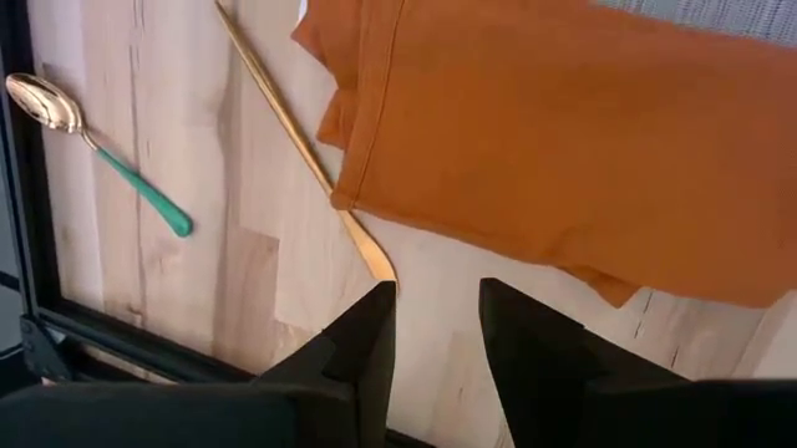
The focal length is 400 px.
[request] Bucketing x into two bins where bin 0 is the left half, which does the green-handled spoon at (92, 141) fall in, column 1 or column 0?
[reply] column 0
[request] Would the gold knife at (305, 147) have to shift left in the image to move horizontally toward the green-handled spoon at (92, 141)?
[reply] yes
